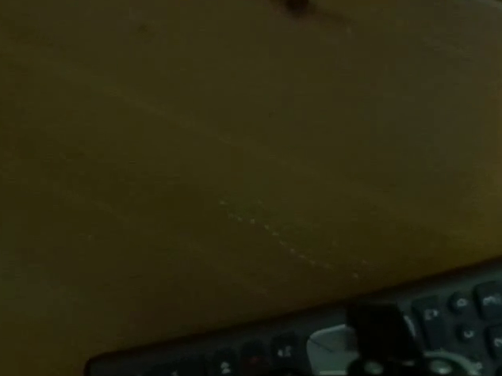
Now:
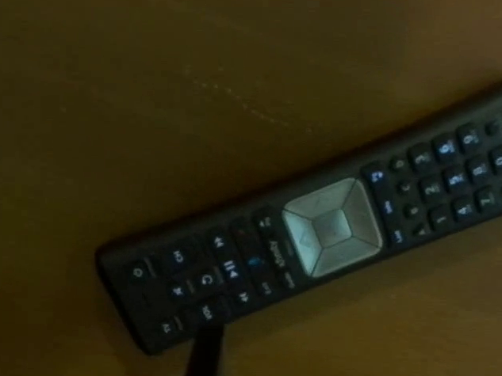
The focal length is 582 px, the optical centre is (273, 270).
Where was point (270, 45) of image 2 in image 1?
[323, 163]
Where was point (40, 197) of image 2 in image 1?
[53, 300]
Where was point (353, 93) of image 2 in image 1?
[414, 223]
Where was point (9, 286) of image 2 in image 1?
out of view
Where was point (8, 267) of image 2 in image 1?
[5, 373]
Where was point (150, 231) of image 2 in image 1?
[154, 350]
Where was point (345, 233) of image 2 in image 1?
out of view
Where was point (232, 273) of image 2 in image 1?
out of view
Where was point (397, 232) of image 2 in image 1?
out of view
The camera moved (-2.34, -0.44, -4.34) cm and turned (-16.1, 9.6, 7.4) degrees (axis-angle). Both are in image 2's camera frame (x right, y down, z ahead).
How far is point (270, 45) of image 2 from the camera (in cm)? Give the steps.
In image 1: (323, 163)
Lens distortion: small
Corrected for the turn = (323, 163) rotated by (16.1, -9.6, -7.4) degrees = (198, -20)
Parallax in x = 198 - 270 = -72 px
Pixels from centre = 198 - 273 = -75 px
Depth = (focal length * move right - pixels from centre * move ahead) / parallax = (582 * (-2.34) - (-75) * (-4.34)) / (-72) = (-1361.88 - 325.5) / (-72) = -1687.38 / (-72) = 23.4 cm
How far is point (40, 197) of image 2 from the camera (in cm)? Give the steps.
In image 1: (53, 300)
Lens distortion: small
Corrected for the turn = (53, 300) rotated by (16.1, -9.6, -7.4) degrees = (-78, 168)
Parallax in x = -78 - 40 = -118 px
Pixels from centre = -78 - 273 = -351 px
Depth = (focal length * move right - pixels from centre * move ahead) / parallax = (582 * (-2.34) - (-351) * (-4.34)) / (-118) = (-1361.88 - 1523.34) / (-118) = -2885.22 / (-118) = 24.5 cm
